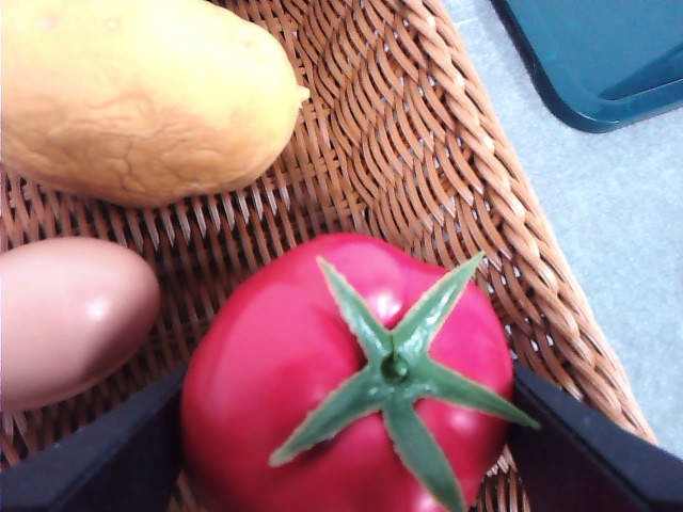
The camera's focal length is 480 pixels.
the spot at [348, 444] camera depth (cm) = 8.9
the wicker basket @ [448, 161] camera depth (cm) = 14.8
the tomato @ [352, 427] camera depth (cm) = 8.9
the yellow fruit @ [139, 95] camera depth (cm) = 12.6
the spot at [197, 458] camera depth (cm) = 9.5
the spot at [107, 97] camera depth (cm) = 12.4
